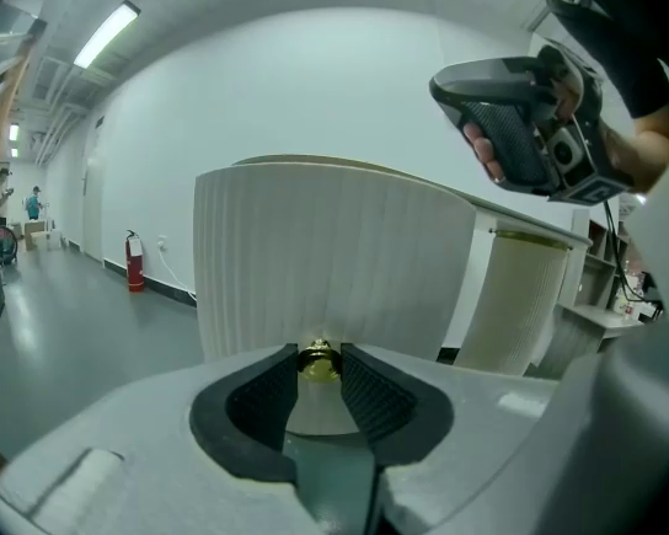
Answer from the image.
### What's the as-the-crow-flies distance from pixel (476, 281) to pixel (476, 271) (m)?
0.057

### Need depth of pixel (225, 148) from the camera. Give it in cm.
87.6

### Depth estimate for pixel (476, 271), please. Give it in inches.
34.5

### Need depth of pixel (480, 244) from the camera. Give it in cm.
84.0

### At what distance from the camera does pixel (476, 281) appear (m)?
0.891

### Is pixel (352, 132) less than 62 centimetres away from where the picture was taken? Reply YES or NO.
NO

